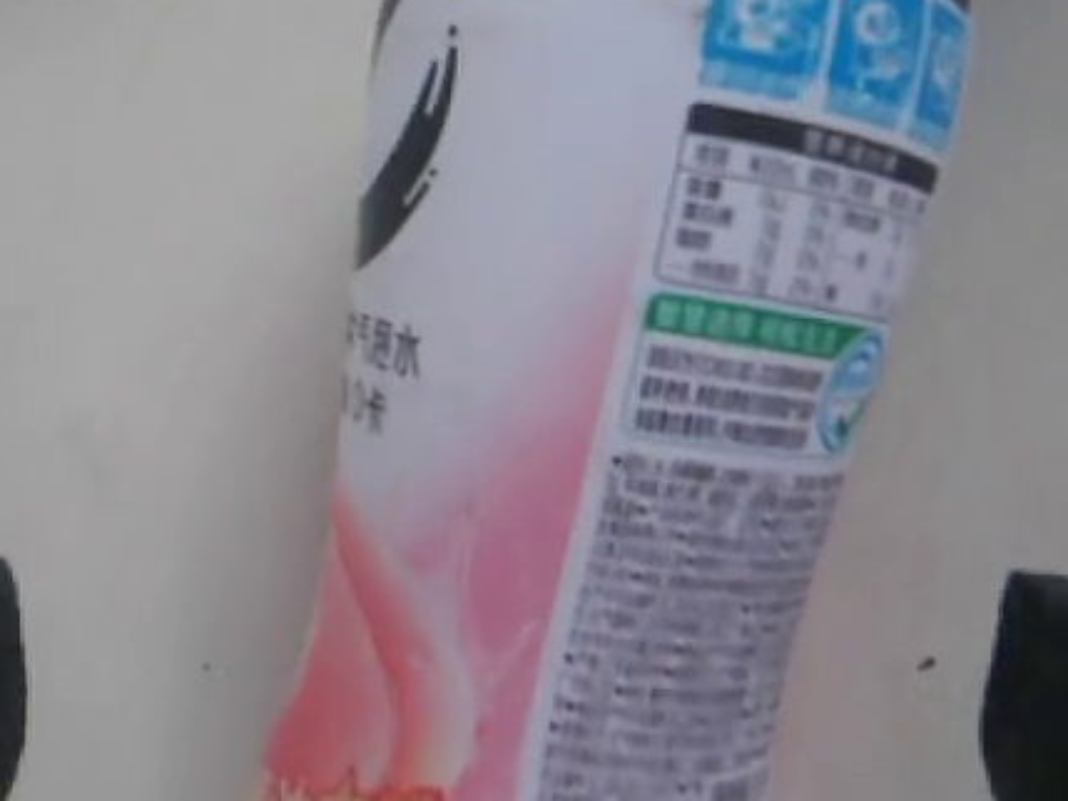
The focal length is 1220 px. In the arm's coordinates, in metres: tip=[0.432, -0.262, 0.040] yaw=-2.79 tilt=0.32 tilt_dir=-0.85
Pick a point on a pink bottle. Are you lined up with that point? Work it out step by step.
Pink bottle: at (566, 409)
Going straight down, the gripper lands at: (527, 650)
Gap right in the picture ≈ 0.003 m
Gap up in the picture ≈ 0.023 m
Picture right, in the arm's axes = (cos(yaw), sin(yaw)) = (cos(-2.79), sin(-2.79)) = (-0.939, -0.344)
Picture up, in the arm's axes = (-sin(yaw), cos(yaw)) = (0.344, -0.939)
Move = gap right × picture right + gap up × picture up = 0.003 × (-0.939, -0.344) + 0.023 × (0.344, -0.939) = (0.005, -0.023) m
New position = tip + move = (0.432, -0.262) + (0.005, -0.023) = (0.437, -0.285) m
Distance to move = √(0.005² + (-0.023)²) = 0.024 m
Lined up (within 0.02 m)? 0.024 ≥ 0.02, so no
